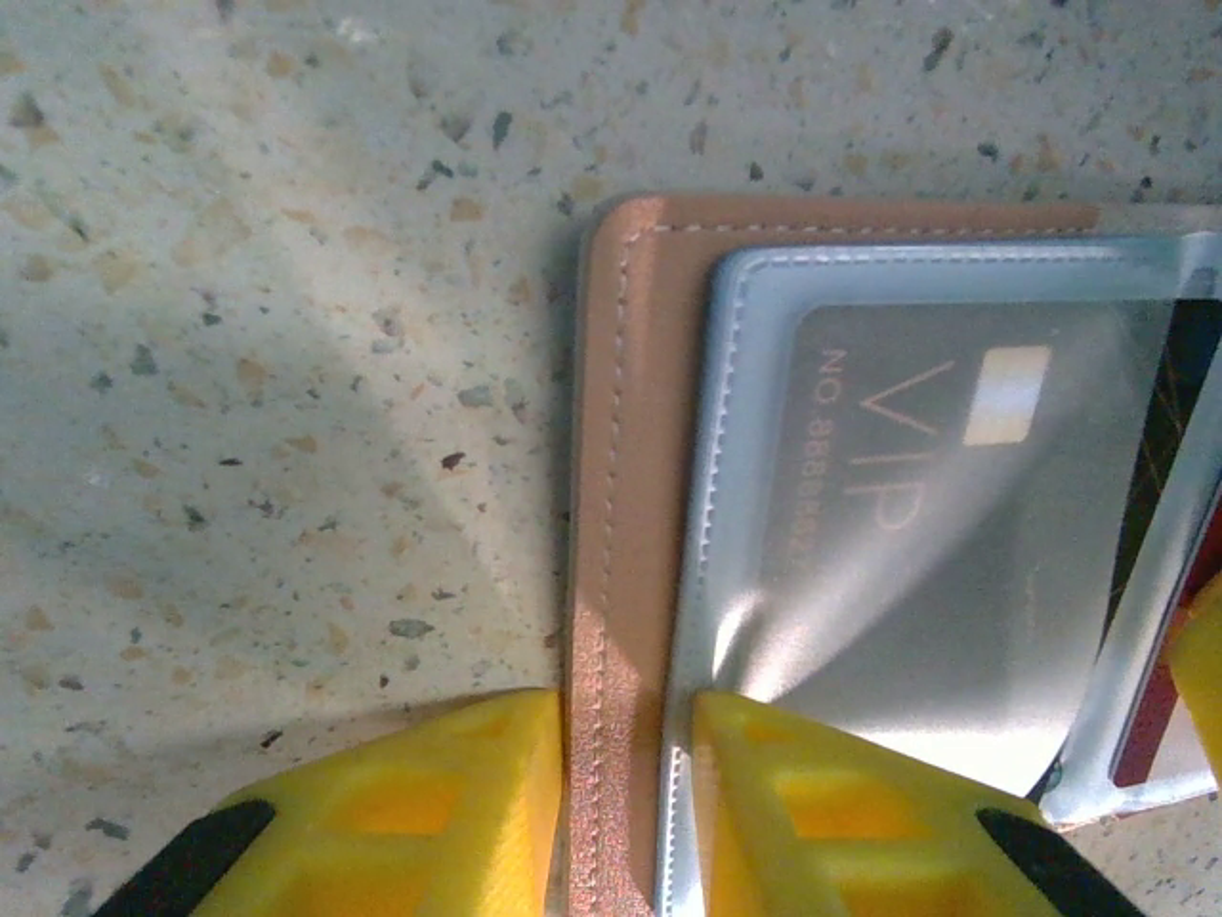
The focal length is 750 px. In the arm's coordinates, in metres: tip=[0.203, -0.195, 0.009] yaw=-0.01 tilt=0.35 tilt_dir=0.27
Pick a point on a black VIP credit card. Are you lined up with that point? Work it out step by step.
Black VIP credit card: pixel (936, 516)
Going straight down, the gripper lands at: (621, 730)
Offset right in the picture ≈ 0.036 m
Offset up in the picture ≈ 0.028 m
Picture right, in the arm's axes = (cos(yaw), sin(yaw)) = (cos(-0.01), sin(-0.01)) = (1.000, -0.010)
Picture up, in the arm's axes = (-sin(yaw), cos(yaw)) = (0.010, 1.000)
Move = offset right × picture right + offset up × picture up = 0.036 × (1.000, -0.010) + 0.028 × (0.010, 1.000) = (0.036, 0.028) m
Goal = tip + move = (0.203, -0.195) + (0.036, 0.028) = (0.239, -0.167) m
Length of the move = √(0.036² + 0.028²) = 0.046 m
Lined up (within 0.02 m)? 0.046 ≥ 0.02, so no
